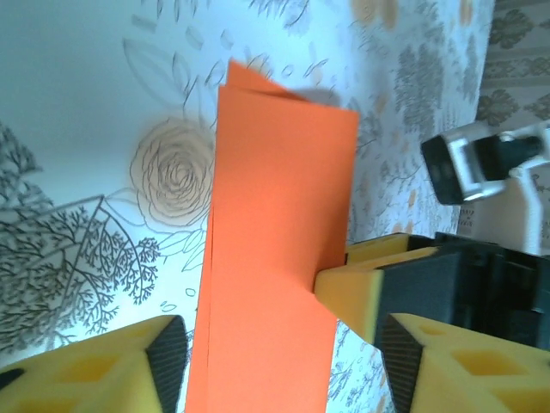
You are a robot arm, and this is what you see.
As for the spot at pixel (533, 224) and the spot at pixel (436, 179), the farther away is the spot at pixel (436, 179).
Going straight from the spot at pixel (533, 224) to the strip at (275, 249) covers 0.126 m.
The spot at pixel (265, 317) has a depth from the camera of 0.164 m.
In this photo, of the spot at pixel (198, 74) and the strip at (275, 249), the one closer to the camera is the spot at pixel (198, 74).
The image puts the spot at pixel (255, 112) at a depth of 0.144 m.
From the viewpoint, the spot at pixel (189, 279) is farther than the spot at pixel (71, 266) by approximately 0.035 m.
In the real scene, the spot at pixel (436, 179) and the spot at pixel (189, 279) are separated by 0.151 m, point to point.
